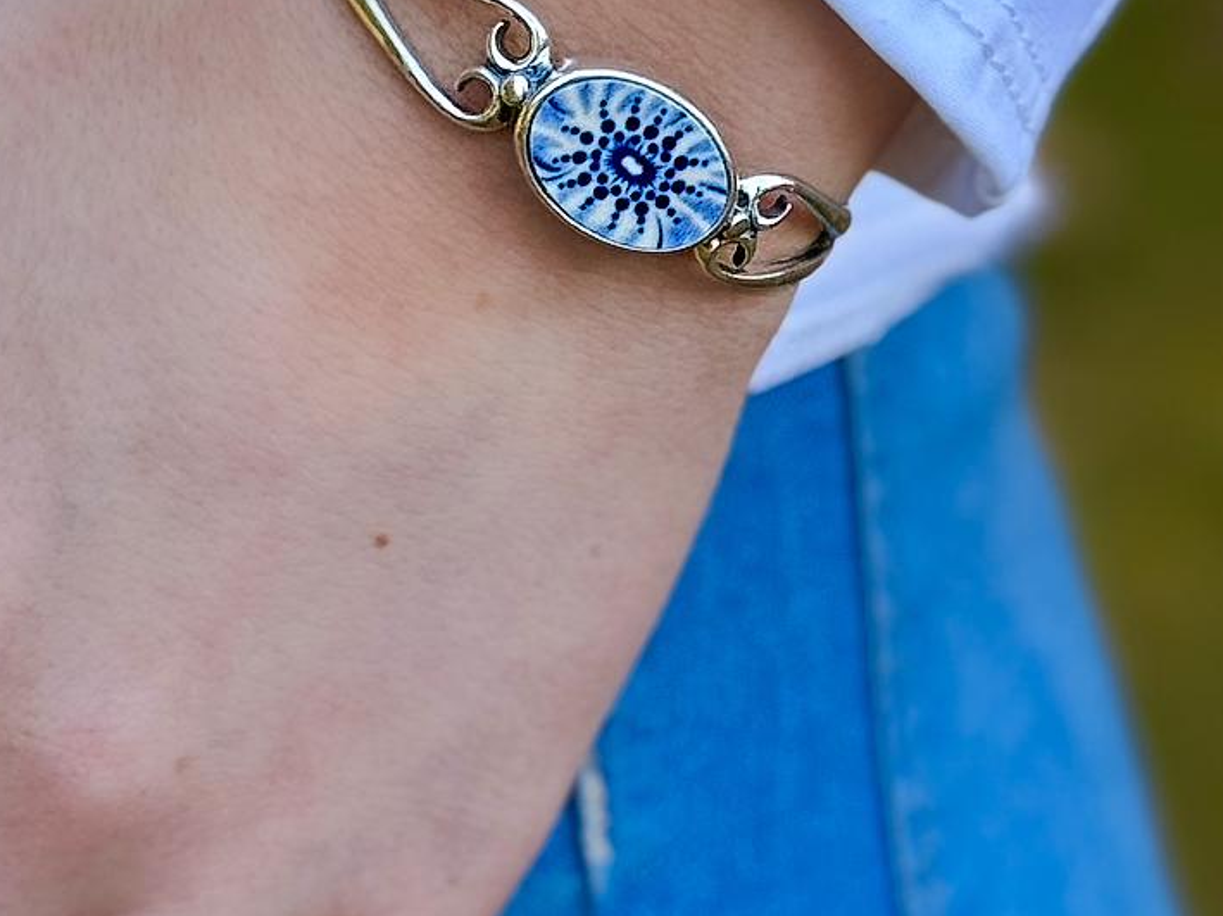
Estimate how far from the lens the silver bezel setting at x=642, y=85 is. Use m. -> 0.375 m
Quick sanity check: the silver bangle bracelet at x=577, y=114 more than 0.6 m out from the camera? -> No
Based on this photo, what's the distance between the oval china medallion at x=627, y=159 and the silver bezel setting at x=642, y=85, in m? -> 0.008 m
Give the depth of the oval china medallion at x=627, y=159 relative to the camera. Use m. -> 0.373 m
Tell me the distance between the camera and point x=682, y=83. Use m. -> 0.378 m
I'd like the distance from the camera to point x=649, y=211. Use m. -> 0.376 m
Report the depth value at point x=211, y=854. Use m. -> 0.380 m
